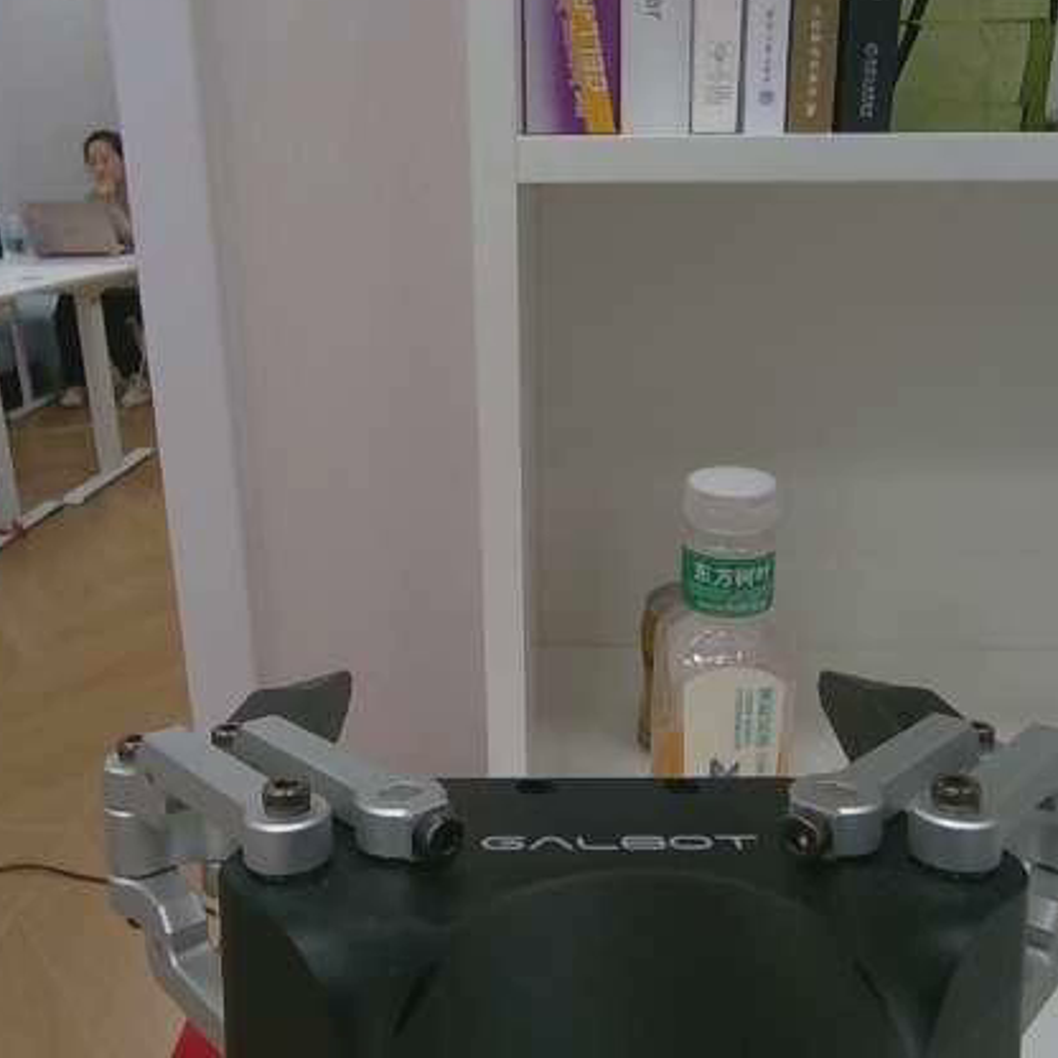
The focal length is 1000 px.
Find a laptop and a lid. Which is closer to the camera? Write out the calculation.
Laptop: at (64, 230), depth ≈ 386.4 cm
Lid: at (731, 499), depth ≈ 42.3 cm
Compare the depths: 42.3 < 386.4
Closer to the camera: lid
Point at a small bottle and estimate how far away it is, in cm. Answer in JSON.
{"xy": [721, 708], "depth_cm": 43.5}
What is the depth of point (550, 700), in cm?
66.0
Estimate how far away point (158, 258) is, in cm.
65.0
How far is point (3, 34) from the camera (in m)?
4.609
